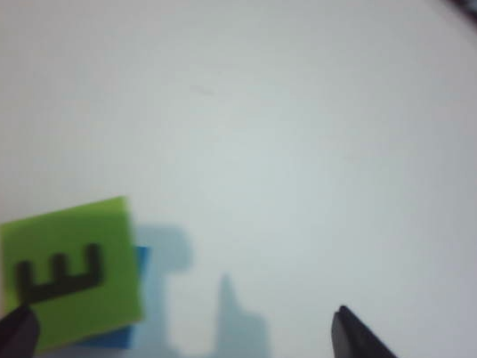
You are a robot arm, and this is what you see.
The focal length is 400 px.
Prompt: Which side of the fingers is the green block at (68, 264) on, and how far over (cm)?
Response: 5.0 left

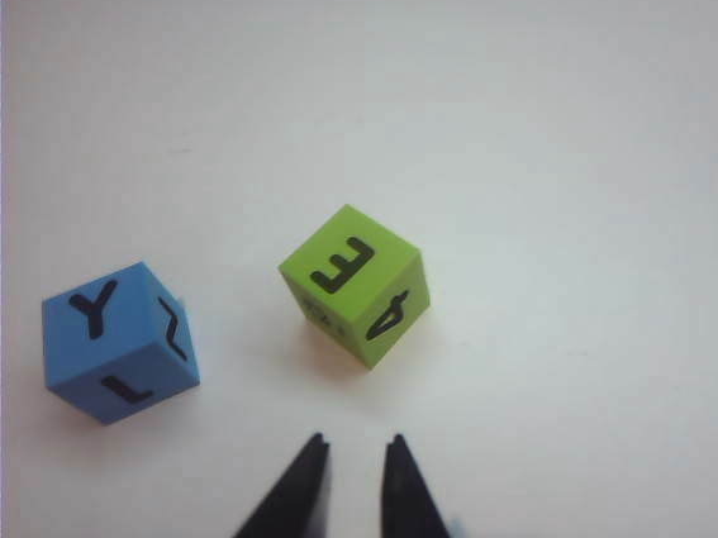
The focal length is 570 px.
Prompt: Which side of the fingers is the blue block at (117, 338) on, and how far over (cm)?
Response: 12.9 left

